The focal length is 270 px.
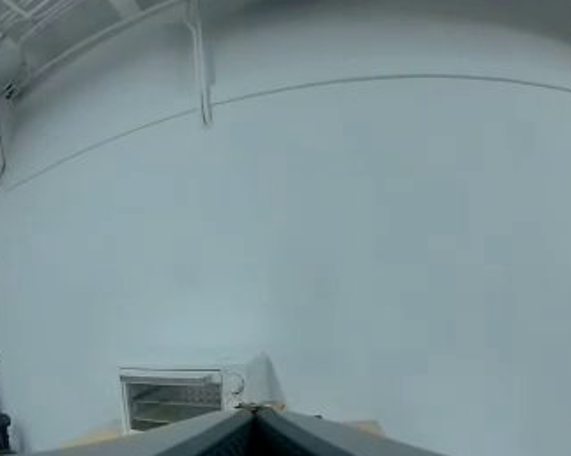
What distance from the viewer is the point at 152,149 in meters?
1.27

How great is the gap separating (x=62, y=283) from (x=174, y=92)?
1196 millimetres

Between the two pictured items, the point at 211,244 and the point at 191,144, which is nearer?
the point at 211,244

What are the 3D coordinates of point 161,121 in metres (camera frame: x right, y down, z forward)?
(-0.631, -0.584, 1.316)

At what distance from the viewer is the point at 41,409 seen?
2.985 feet

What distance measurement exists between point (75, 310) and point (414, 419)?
160.3cm

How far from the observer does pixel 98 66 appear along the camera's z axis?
1.60 meters

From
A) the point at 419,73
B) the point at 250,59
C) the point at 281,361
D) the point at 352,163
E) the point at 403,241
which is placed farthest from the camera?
the point at 250,59

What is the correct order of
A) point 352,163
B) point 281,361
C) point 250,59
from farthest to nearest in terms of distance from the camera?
point 250,59, point 352,163, point 281,361

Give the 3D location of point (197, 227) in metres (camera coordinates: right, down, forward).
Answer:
(-0.371, -0.011, 1.098)

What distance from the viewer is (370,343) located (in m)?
0.88

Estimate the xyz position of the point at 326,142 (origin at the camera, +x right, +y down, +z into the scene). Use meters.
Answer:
(0.173, -0.366, 1.148)

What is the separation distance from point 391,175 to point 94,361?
1.56 m

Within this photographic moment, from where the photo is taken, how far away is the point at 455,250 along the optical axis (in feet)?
3.12

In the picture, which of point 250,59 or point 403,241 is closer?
point 403,241

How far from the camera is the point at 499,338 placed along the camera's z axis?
2.700ft

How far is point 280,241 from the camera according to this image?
3.395 ft

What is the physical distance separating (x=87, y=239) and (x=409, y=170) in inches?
60.48

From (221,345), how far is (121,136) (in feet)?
4.10

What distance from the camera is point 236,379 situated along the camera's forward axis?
1.990 feet

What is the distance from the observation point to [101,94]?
1.49m

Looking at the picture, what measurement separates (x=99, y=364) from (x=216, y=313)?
66.4cm

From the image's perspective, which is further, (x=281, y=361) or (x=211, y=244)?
(x=211, y=244)
